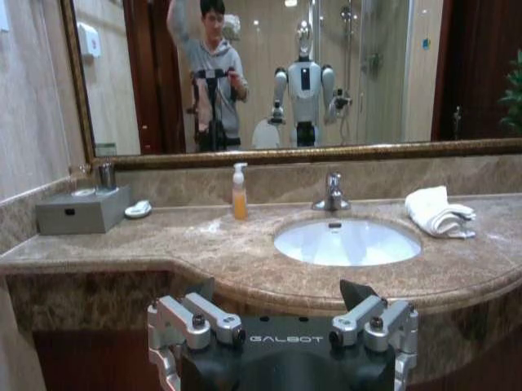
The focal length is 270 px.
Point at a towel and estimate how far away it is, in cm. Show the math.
Position in the image: (437, 213)
Edges: (439, 236), (441, 186)
Span in pixels = sqrt((441 - 439)^2 + (236 - 186)^2) = 50 px
True span ≈ 13.6 cm
Distance from the camera = focal length * true span / span in pixels = 270 * 13.6 / 50 = 73.4 cm
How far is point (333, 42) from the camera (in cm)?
275.0
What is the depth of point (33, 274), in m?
0.675
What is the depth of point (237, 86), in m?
1.762
